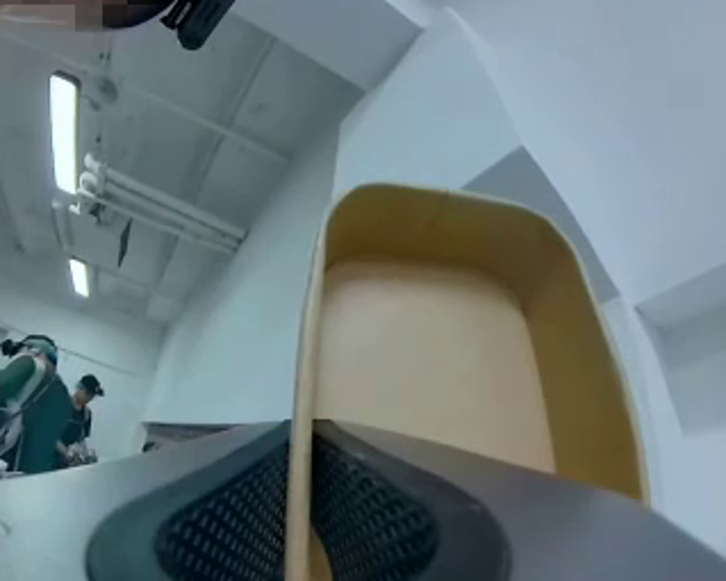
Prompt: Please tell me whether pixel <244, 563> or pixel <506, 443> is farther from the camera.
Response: pixel <506, 443>

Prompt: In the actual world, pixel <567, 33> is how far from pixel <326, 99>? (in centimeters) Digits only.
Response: 148.9

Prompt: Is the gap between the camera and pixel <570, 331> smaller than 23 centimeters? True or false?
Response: true

